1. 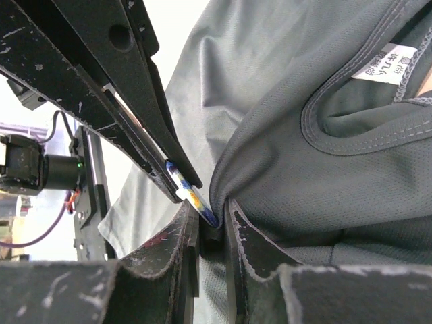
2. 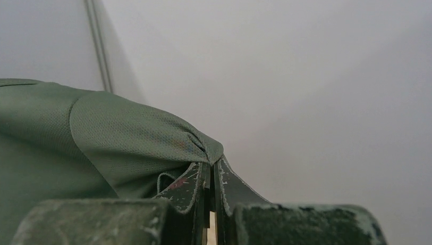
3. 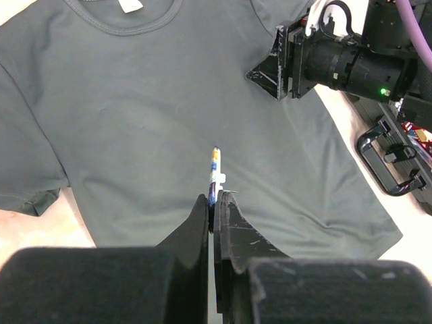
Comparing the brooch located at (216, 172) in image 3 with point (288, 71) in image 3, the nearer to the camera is the brooch located at (216, 172) in image 3.
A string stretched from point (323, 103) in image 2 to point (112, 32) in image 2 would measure 0.747 meters.
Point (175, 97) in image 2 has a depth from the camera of 0.797 meters.
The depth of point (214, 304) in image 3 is 0.089 meters.
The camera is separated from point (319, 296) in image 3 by 0.030 meters.
